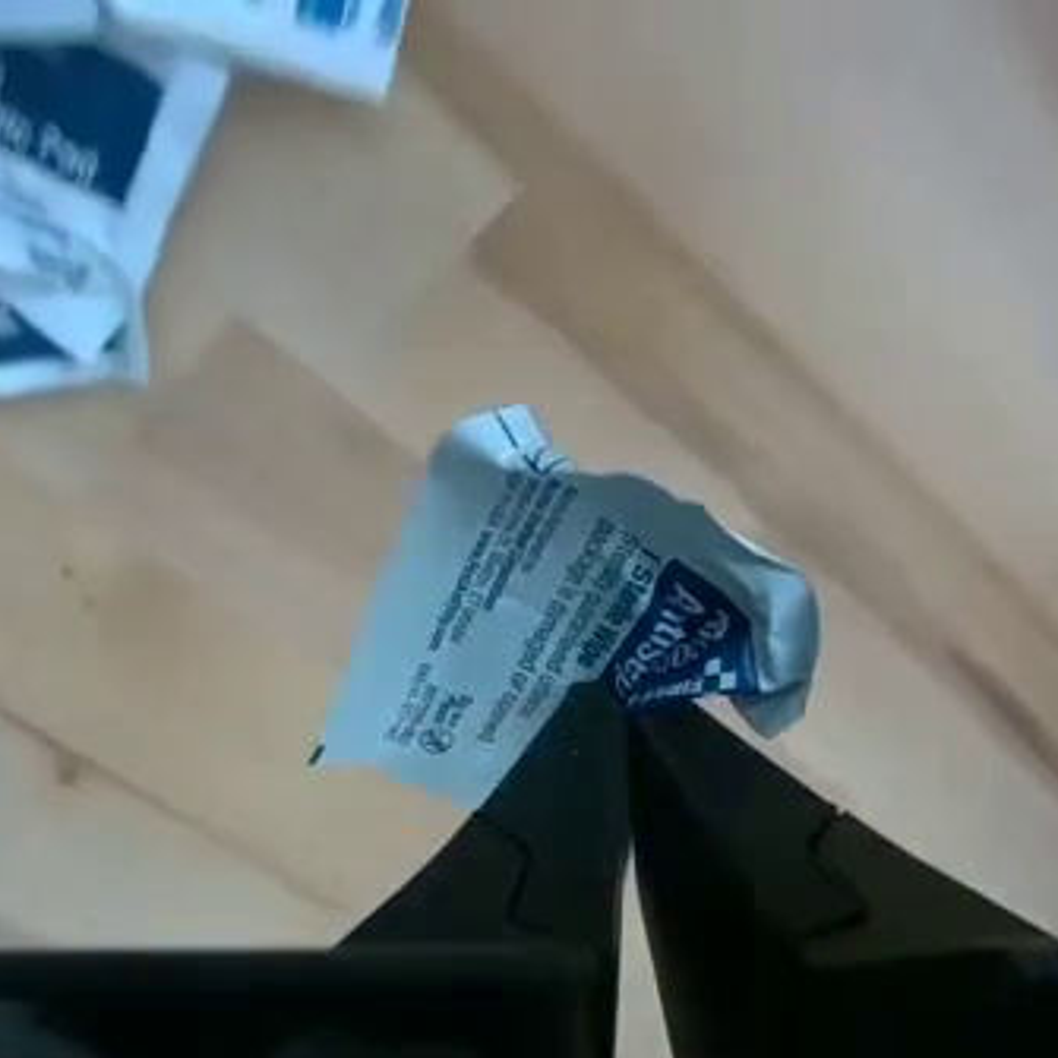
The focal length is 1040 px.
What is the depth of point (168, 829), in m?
0.210
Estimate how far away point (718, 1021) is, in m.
0.074
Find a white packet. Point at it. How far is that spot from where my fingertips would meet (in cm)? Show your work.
Where the fingertips would meet: at (653, 748), depth ≈ 10.9 cm
White packet: at (570, 579), depth ≈ 11.5 cm
Ahead = object depth - fingertip depth = 11.5 - 10.9 = 0.6 cm
Right of the fingertips ≈ -0.9 cm
Down from the fingertips ≈ -1.8 cm
Straight-line distance = √(ahead² + right² + down²) = √(0.6² + (-0.9)² + (-1.8)²) = 2.1 cm
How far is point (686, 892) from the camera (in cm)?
8.1
